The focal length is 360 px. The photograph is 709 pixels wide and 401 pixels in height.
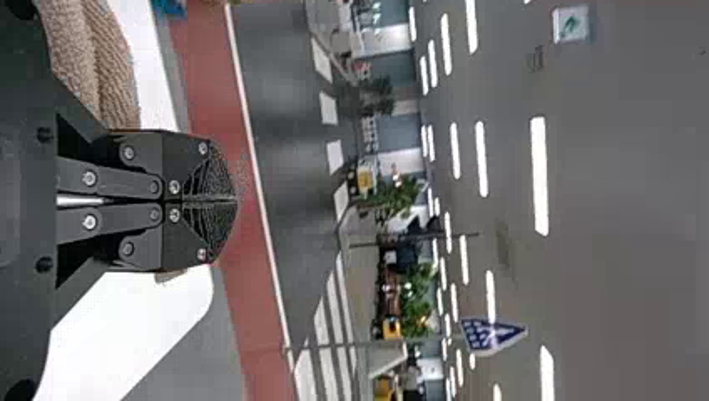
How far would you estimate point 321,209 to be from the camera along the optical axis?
5421 mm

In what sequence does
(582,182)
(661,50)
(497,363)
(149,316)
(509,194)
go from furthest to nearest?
(497,363) > (509,194) > (582,182) > (661,50) > (149,316)

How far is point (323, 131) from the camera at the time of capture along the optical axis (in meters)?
6.30

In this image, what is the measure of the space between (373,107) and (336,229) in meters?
8.58

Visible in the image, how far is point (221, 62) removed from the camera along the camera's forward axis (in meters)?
2.58

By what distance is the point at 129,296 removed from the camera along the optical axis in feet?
1.27

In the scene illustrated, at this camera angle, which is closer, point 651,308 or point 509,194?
point 651,308

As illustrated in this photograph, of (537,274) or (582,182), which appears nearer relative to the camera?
(582,182)

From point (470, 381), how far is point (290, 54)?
29.610ft

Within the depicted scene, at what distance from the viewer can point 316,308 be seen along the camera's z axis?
14.380 feet

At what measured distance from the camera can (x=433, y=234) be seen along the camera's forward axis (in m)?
6.41

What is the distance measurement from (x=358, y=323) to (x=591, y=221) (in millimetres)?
5229

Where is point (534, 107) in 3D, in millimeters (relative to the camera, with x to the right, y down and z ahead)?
(1867, -979, 3870)

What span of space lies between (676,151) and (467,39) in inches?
196.06

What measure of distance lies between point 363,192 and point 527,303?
4.72 m

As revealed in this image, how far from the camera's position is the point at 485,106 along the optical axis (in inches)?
224.47

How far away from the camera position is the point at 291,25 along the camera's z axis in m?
4.86

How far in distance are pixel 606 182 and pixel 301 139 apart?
10.913ft

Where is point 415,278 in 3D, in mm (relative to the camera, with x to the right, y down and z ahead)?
(1961, 2801, 12828)

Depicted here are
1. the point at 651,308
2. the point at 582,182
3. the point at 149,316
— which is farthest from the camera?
the point at 582,182

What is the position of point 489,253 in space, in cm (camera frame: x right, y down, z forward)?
(231.3, 97.1, 649.4)

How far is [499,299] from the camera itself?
6.20m
